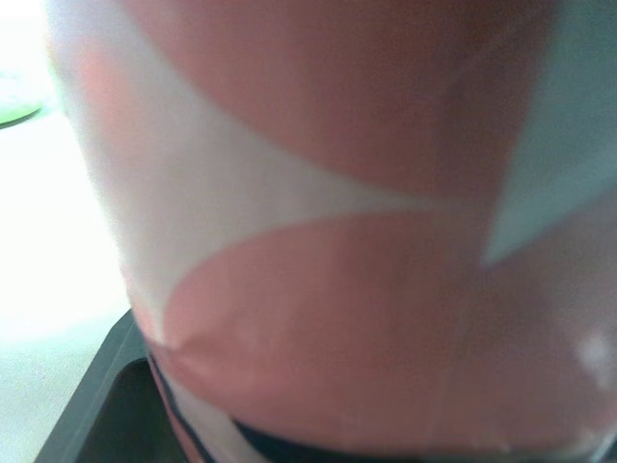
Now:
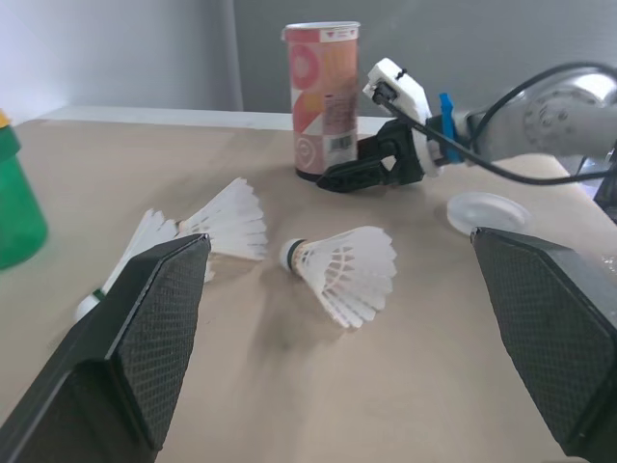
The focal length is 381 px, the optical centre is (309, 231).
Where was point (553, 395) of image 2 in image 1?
on the gripper
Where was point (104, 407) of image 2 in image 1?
on the gripper
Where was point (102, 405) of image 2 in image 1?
on the gripper
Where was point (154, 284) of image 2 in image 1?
on the gripper
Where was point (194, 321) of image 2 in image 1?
on the gripper
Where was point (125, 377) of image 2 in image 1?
on the gripper
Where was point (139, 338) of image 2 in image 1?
on the gripper
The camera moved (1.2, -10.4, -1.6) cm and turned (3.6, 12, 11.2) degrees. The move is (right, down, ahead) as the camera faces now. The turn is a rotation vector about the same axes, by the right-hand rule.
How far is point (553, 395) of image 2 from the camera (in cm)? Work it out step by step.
Same point in image 1: it moves with the camera, so can't triangulate
Estimated depth ≈ 6.8 cm
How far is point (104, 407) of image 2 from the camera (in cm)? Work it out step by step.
Same point in image 1: it moves with the camera, so can't triangulate
Estimated depth ≈ 5.8 cm
